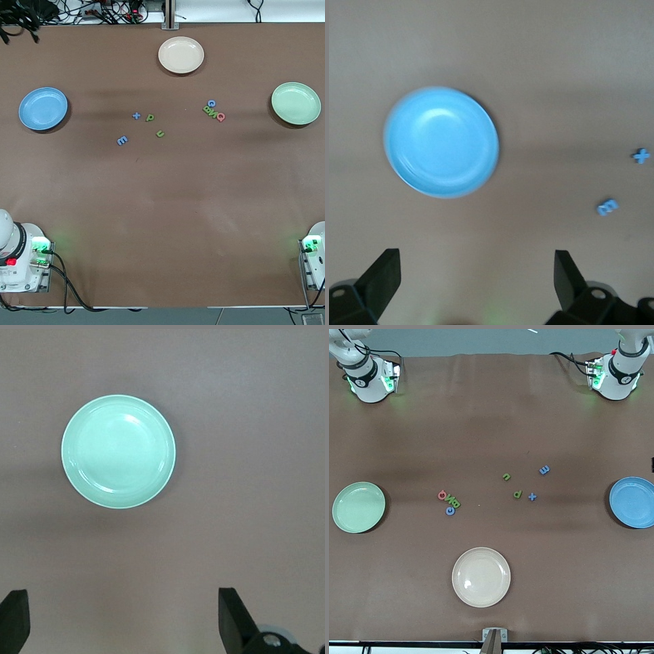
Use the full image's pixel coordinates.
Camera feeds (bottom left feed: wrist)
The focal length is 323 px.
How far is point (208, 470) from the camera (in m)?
0.59
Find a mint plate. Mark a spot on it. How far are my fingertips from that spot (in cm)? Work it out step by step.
Where the fingertips would meet: at (123, 594), depth ≈ 16.4 cm
Mint plate: at (118, 451), depth ≈ 58.0 cm
Ahead = object depth - fingertip depth = 58.0 - 16.4 = 41.6 cm
Right of the fingertips ≈ -3.7 cm
Down from the fingertips ≈ -10.6 cm
Distance = √(ahead² + right² + down²) = √(41.6² + (-3.7)² + (-10.6)²) = 43.1 cm
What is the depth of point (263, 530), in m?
0.60
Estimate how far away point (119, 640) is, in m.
0.65
